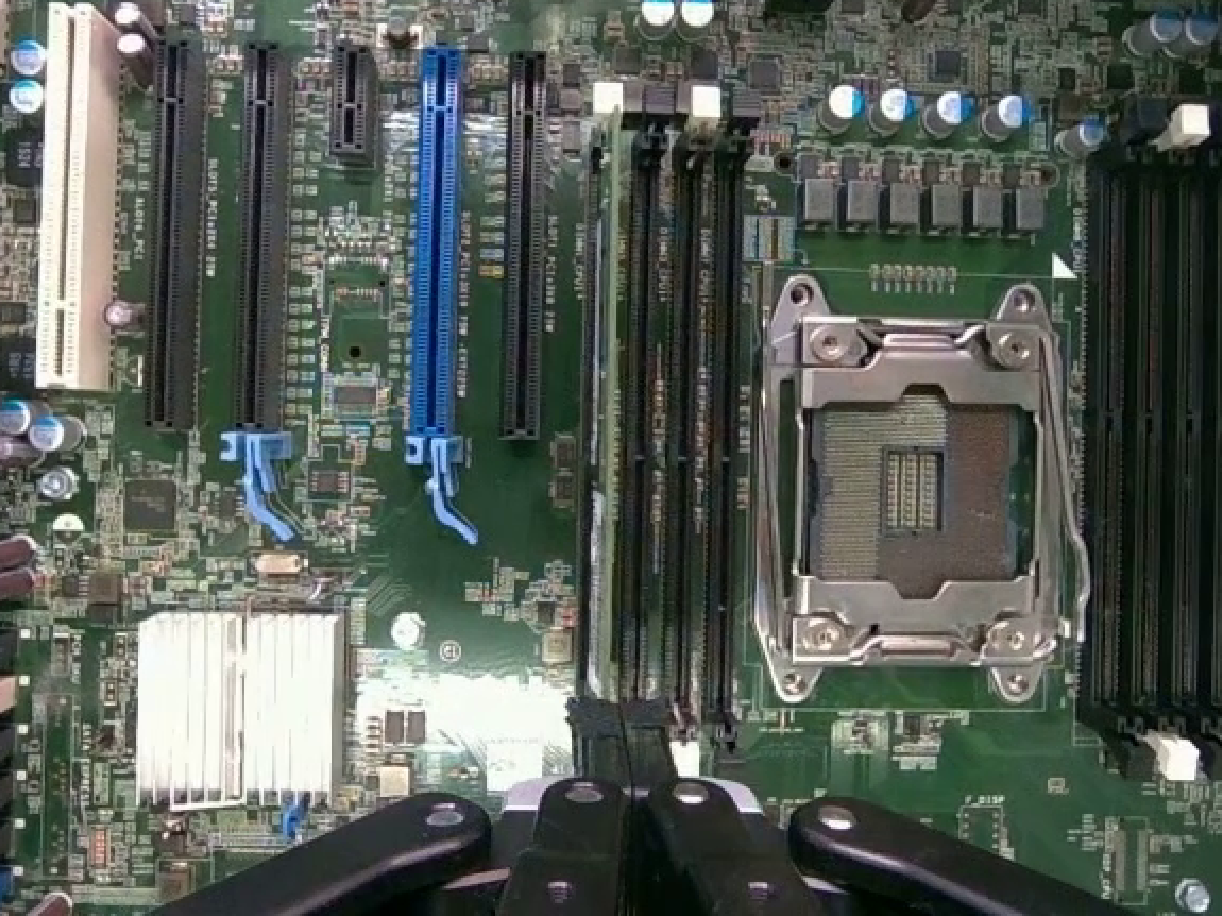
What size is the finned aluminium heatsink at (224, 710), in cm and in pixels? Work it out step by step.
True span ≈ 4.6 cm
Opposite edges: (139, 710), (343, 710)
Apparent span = 343 − 139 = 204 px
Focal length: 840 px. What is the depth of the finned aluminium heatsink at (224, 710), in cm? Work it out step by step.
Depth = focal length × true span / apparent span = 840 × 4.6 / 204 = 18.9 cm
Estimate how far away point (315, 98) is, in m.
0.20
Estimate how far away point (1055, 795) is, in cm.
20.9
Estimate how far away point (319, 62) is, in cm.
20.4
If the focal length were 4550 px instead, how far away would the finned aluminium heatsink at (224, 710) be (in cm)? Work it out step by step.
Depth = focal length × true span / apparent span = 4550 × 4.6 / 204 = 102.6 cm
